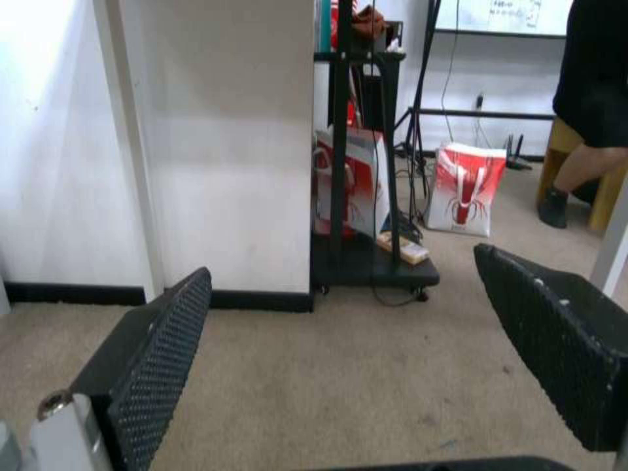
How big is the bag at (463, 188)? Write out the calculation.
True size: about 26.8 cm
Edges: (432, 183), (494, 193)
Apparent size = sqrt((494 - 432)^2 + (193 - 183)^2) = 63 px
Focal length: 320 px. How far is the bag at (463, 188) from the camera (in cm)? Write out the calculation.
Depth = focal length * true size / apparent size = 320 * 26.8 / 63 = 136.1 cm
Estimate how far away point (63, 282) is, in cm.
94.9
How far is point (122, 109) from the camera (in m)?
0.705
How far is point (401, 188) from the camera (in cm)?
200.2
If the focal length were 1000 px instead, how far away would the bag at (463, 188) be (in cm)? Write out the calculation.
Depth = focal length * true size / apparent size = 1000 * 26.8 / 63 = 425.4 cm
